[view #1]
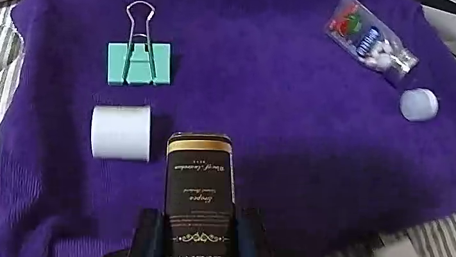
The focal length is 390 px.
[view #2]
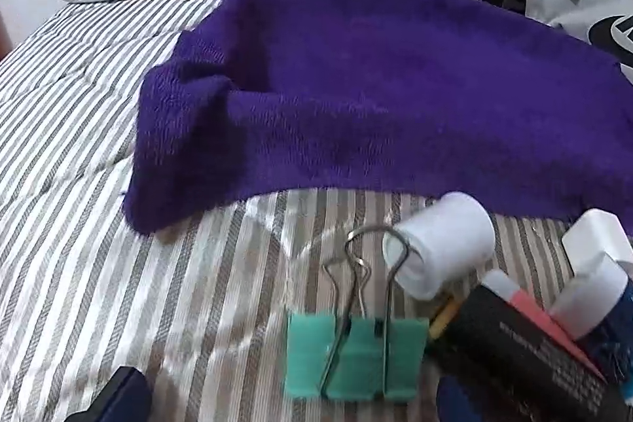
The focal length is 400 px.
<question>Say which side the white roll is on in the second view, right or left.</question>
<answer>right</answer>
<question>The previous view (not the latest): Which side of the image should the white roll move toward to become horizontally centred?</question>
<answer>right</answer>
